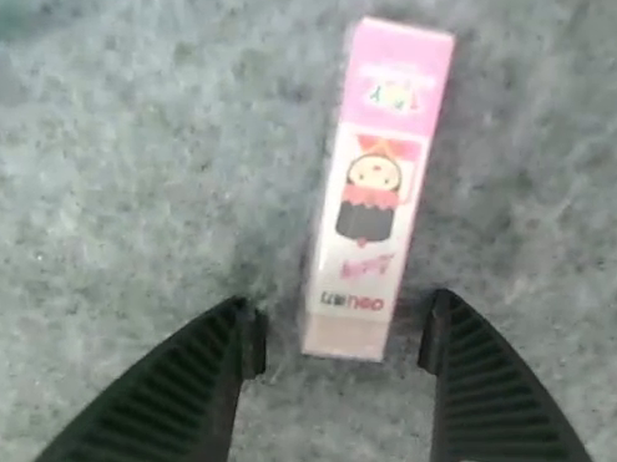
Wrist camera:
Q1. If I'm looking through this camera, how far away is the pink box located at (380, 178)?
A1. about 0.107 m

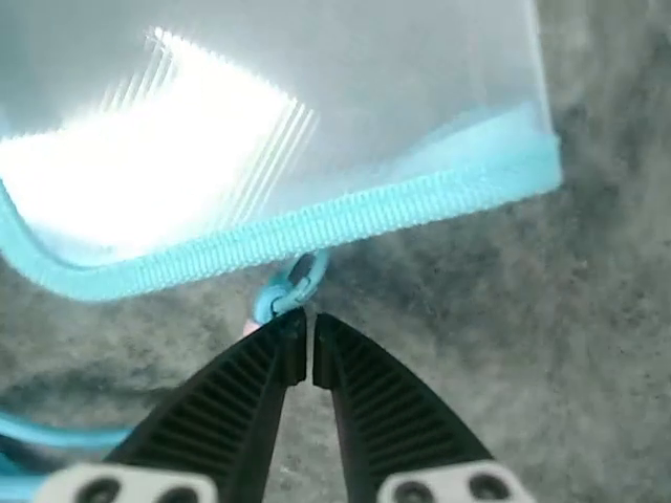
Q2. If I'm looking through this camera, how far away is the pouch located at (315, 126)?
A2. about 0.123 m

